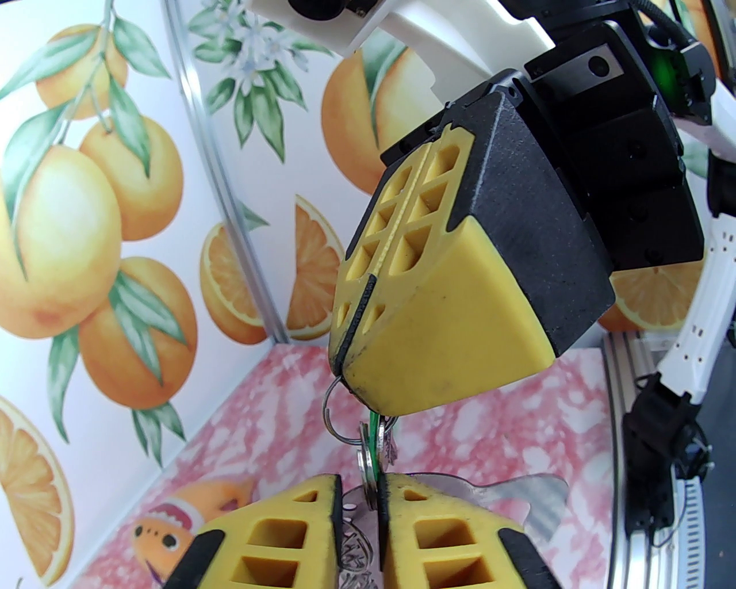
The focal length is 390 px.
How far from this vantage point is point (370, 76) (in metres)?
0.561

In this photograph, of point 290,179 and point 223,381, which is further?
point 223,381

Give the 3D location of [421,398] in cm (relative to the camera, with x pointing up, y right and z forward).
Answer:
(-2.0, 1.2, 7.4)

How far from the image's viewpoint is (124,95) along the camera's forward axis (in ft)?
1.762

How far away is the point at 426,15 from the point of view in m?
0.090

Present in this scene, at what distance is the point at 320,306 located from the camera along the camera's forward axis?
33.52 inches

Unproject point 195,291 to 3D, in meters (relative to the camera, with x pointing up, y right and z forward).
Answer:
(0.008, -0.325, 0.724)

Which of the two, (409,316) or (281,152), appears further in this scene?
(281,152)

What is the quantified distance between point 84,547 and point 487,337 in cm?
73.8

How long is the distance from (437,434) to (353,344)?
517mm

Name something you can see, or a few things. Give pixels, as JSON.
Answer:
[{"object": "bright green plastic key tag", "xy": [376, 428]}, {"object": "dark grey metal keyring", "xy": [369, 460]}]

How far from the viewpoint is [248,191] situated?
0.769m

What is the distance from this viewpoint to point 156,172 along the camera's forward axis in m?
0.628

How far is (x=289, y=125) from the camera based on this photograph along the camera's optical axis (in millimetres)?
661

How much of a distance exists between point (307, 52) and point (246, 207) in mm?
357

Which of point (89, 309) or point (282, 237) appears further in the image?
point (282, 237)

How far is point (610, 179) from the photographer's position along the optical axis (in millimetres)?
83

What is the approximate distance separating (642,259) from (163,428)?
2.443ft
